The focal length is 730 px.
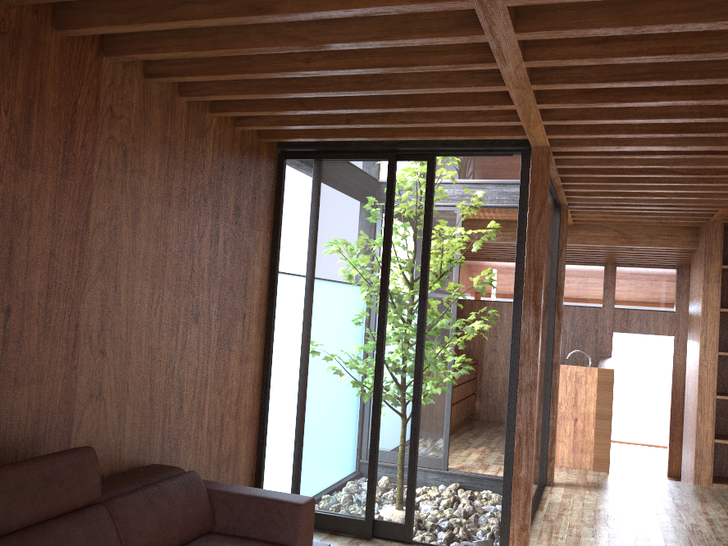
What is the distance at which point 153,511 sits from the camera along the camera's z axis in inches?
114

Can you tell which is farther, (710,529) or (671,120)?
(710,529)

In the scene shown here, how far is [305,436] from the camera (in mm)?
4388

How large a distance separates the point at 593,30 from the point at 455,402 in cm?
614

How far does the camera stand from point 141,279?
3282 millimetres

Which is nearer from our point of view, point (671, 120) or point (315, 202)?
point (671, 120)

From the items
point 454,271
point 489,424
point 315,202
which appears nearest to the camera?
point 315,202

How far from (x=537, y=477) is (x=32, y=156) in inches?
164

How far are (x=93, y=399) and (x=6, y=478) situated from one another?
71cm

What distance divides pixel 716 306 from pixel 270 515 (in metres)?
4.77

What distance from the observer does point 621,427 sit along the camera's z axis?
10922mm

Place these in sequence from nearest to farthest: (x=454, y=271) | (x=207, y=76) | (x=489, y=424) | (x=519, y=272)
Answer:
(x=207, y=76) < (x=519, y=272) < (x=454, y=271) < (x=489, y=424)

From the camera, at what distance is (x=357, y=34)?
263 centimetres

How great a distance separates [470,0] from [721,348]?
5.55m

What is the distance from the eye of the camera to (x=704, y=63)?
109 inches

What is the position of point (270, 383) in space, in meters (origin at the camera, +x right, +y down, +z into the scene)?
(-0.57, 0.68, 4.48)

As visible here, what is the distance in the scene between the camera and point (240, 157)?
13.5ft

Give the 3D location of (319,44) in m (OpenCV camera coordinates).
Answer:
(-0.16, -0.84, 2.68)

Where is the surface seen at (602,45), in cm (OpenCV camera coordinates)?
(86, -82, 263)

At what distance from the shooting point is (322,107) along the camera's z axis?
3.57m

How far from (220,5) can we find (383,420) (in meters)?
2.61

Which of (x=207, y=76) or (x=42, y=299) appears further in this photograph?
(x=207, y=76)

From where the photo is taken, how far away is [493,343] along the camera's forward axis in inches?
371
